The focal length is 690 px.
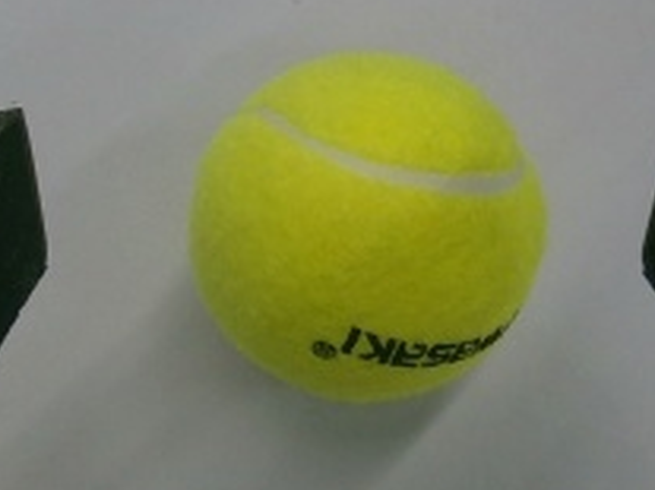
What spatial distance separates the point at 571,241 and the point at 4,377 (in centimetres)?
13.8

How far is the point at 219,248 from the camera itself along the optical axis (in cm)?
11.3

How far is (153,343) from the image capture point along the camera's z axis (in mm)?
155

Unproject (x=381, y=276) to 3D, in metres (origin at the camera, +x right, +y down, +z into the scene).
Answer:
(0.008, 0.005, 0.105)

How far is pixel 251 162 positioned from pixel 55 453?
0.267 ft

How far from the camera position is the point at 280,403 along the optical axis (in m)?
0.155

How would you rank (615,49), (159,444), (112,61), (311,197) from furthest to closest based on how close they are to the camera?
(615,49)
(112,61)
(159,444)
(311,197)

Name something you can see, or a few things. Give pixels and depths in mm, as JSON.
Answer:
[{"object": "tennis ball", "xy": [365, 222], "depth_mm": 104}]

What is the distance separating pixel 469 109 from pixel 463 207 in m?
0.020

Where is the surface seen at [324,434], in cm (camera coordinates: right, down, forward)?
(-0.1, 4.2, 15.5)

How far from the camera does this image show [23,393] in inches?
5.85

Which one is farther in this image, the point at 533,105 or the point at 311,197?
the point at 533,105

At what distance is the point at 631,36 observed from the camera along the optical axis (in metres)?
0.195

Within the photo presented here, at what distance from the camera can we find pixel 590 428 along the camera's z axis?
16.3 centimetres

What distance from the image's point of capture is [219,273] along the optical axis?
115mm

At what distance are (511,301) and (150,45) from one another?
11.4cm

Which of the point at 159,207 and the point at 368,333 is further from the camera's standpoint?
the point at 159,207

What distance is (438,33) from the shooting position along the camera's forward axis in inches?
7.35
